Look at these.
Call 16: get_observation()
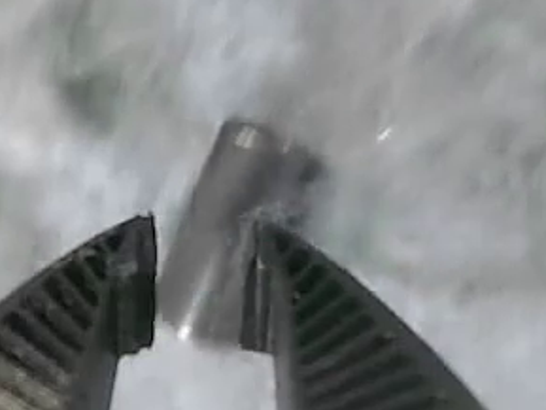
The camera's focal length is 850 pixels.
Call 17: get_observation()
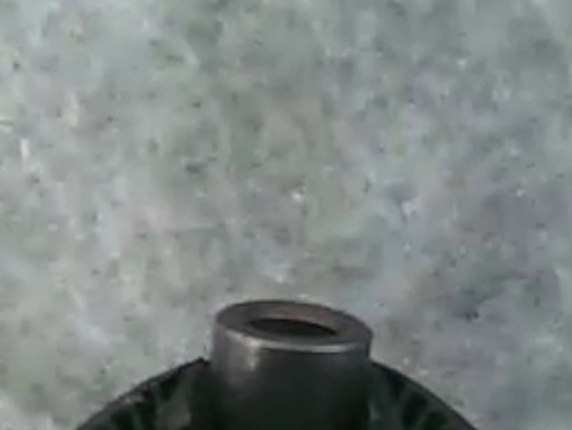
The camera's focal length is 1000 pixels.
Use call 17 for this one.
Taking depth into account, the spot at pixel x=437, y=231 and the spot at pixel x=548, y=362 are two centimetres apart.
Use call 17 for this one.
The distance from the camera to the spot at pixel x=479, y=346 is fourteen centimetres.
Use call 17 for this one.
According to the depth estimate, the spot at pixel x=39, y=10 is fifteen centimetres from the camera.
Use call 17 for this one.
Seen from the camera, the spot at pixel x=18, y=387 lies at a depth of fifteen centimetres.
